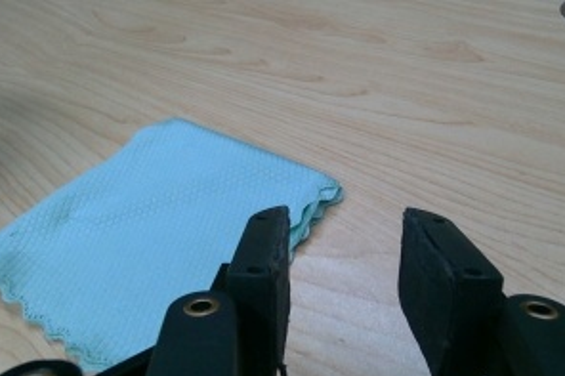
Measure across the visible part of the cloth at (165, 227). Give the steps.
True size: about 13.0 cm
Opposite edges: (32, 321), (272, 154)
Size in the image = sqrt((272 - 32)^2 + (321 - 154)^2) = 292 px
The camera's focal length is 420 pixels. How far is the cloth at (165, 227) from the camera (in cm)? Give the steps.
Distance = focal length * true size / size in the image = 420 * 13.0 / 292 = 18.7 cm
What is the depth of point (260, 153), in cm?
21.4
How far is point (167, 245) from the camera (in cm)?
19.2
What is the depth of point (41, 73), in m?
0.32
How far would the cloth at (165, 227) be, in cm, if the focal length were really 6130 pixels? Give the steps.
Distance = focal length * true size / size in the image = 6130 * 13.0 / 292 = 272.9 cm
